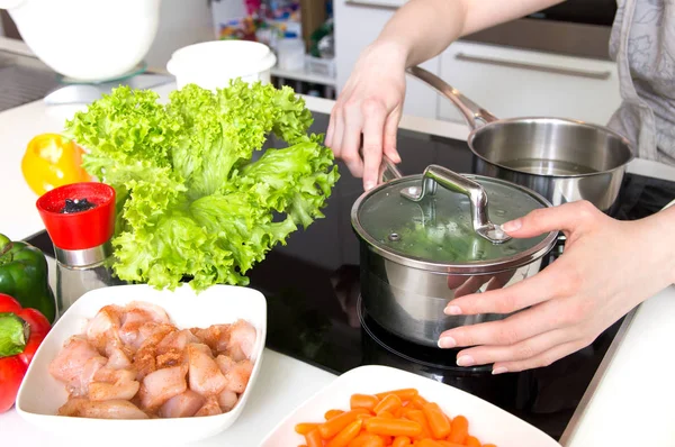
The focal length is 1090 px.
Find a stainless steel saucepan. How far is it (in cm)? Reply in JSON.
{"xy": [542, 152], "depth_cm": 117.6}
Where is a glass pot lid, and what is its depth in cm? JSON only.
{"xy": [449, 222], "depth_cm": 92.4}
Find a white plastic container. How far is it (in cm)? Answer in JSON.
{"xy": [222, 63], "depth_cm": 132.1}
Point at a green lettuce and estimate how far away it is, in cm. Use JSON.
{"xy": [205, 179], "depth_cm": 98.5}
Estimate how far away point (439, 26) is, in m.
1.258
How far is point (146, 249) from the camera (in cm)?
91.5
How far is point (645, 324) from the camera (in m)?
0.960
